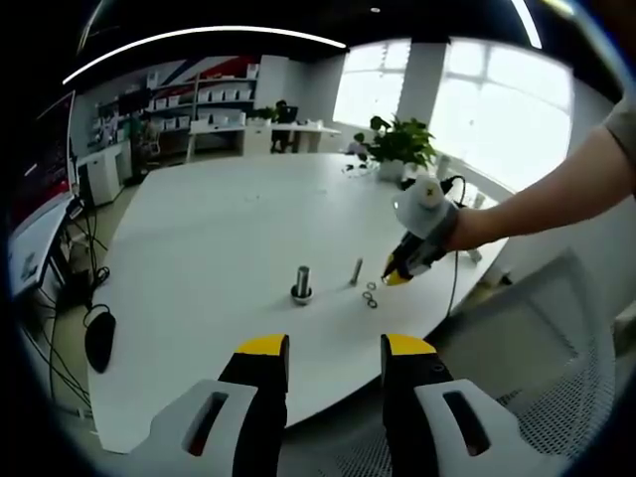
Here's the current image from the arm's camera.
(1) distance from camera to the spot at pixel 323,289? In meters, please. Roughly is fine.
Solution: 0.38
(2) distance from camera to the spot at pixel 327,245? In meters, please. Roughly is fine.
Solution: 0.49
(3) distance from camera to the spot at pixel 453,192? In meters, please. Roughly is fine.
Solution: 1.21
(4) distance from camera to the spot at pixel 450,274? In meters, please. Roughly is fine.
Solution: 0.47
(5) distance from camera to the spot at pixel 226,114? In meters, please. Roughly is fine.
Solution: 3.93
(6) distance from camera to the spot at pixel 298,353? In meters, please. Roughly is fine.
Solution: 0.27
